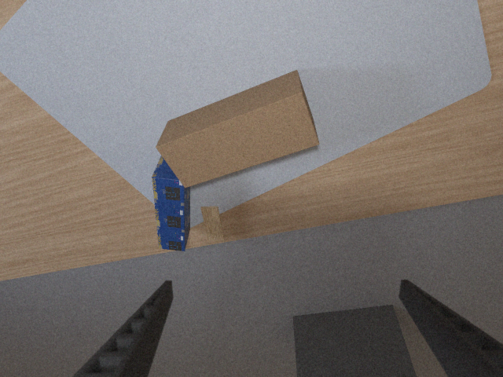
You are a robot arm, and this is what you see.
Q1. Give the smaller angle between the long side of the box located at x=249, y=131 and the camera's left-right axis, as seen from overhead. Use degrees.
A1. Approximately 23 deg.

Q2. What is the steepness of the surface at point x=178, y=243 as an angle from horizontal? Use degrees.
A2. Approximately 0 deg.

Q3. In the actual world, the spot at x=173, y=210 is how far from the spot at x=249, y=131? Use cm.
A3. Approximately 20 cm.

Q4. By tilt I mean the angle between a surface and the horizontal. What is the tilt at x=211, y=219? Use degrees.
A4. Approximately 0 deg.

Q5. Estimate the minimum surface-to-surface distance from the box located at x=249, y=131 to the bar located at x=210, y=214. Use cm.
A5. Approximately 10 cm.

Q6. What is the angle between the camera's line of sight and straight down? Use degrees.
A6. Approximately 40 deg.

